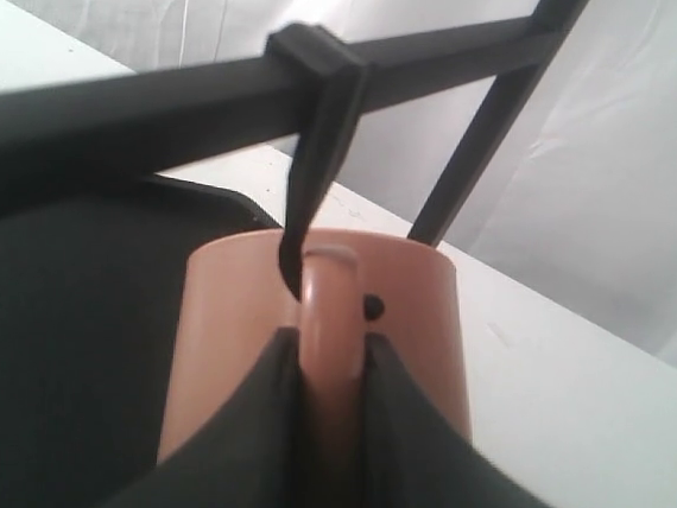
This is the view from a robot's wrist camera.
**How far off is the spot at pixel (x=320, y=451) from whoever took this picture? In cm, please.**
9.7

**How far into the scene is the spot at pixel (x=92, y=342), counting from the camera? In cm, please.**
21.9

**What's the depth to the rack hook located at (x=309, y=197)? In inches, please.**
4.1

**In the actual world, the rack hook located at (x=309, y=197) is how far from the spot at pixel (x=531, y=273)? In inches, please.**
26.1

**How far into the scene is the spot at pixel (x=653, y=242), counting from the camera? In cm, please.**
64.2

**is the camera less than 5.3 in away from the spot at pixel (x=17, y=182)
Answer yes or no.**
Yes.

